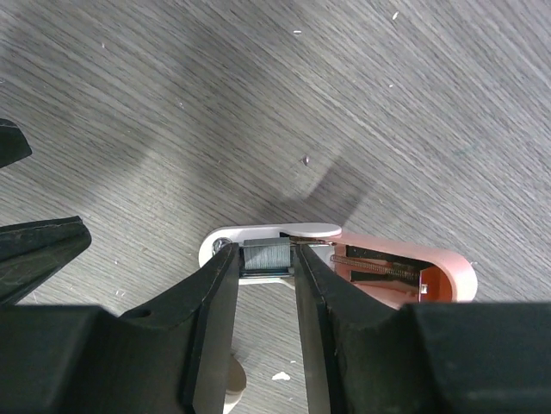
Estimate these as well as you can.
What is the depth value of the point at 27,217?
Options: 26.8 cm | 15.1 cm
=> 15.1 cm
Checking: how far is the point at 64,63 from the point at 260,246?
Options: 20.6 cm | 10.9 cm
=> 10.9 cm
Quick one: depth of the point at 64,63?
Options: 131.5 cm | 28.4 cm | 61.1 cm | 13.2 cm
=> 13.2 cm
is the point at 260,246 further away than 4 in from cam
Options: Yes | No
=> Yes
